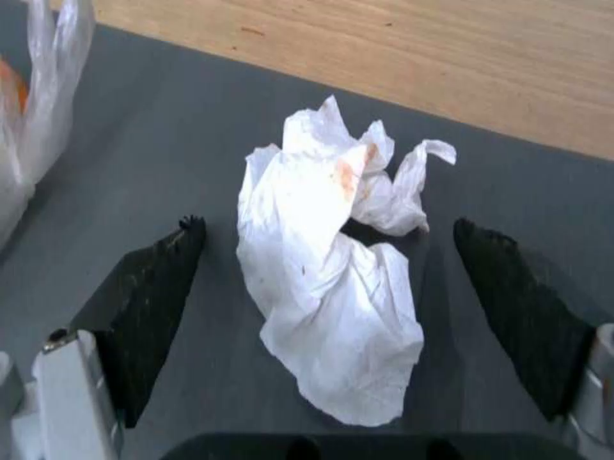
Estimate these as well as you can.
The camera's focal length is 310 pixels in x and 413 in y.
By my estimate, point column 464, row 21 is 184 mm from the camera.
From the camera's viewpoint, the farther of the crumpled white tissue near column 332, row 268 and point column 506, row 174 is point column 506, row 174.
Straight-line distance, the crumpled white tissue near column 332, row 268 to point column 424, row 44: 130 mm.
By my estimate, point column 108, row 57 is 141 mm from the camera.
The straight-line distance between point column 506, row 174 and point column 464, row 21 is 84 mm.
